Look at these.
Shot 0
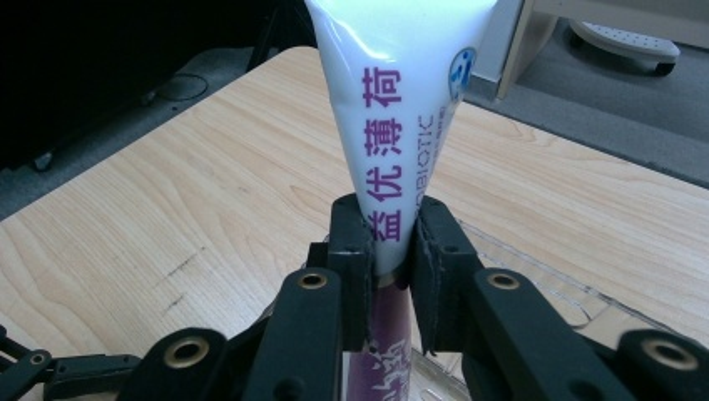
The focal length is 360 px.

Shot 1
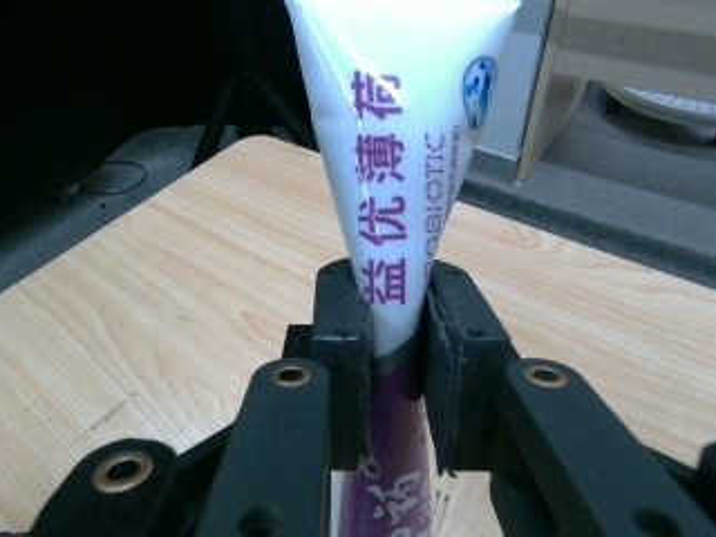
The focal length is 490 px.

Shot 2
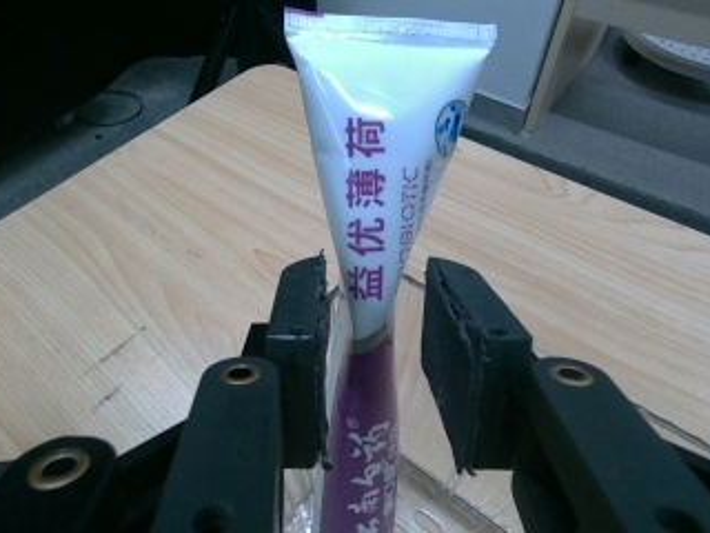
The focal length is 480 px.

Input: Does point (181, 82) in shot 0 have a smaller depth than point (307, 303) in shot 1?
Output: nope
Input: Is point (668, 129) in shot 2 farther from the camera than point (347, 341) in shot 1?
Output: yep
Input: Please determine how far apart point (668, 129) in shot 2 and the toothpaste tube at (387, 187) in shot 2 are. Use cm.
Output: 159.6
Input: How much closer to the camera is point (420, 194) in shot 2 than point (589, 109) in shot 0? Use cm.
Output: 118.7
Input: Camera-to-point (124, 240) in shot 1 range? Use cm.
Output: 37.3
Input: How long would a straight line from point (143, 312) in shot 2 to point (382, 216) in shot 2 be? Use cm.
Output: 22.7
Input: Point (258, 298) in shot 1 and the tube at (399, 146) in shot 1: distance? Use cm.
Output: 26.1
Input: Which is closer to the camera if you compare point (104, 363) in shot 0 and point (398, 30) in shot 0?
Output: point (398, 30) in shot 0
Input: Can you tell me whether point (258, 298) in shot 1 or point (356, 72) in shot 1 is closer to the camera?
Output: point (356, 72) in shot 1
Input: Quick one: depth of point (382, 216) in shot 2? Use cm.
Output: 8.3
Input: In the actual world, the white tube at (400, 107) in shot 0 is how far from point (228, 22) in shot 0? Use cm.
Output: 159.0
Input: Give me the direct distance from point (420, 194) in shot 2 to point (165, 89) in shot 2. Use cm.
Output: 164.2
